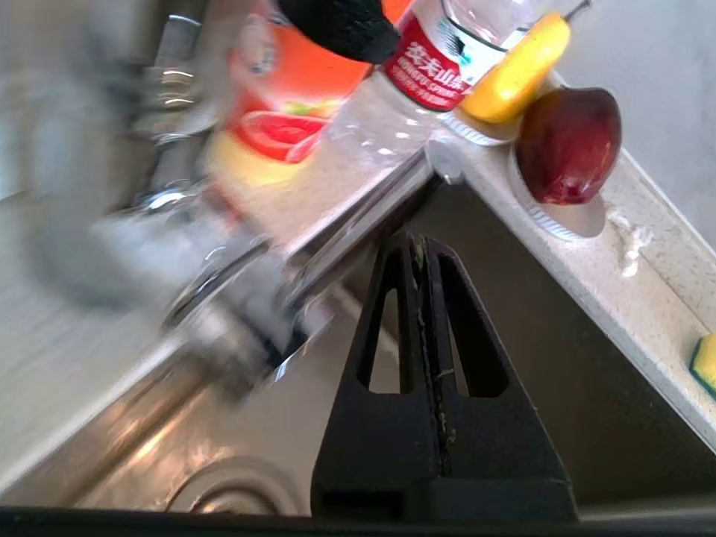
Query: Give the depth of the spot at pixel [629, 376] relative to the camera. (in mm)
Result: 388 millimeters
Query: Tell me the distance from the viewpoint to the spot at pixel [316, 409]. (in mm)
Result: 476 millimeters
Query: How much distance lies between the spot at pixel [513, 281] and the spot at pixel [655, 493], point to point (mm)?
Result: 251 millimeters
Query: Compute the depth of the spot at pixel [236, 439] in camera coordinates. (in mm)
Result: 434 millimeters
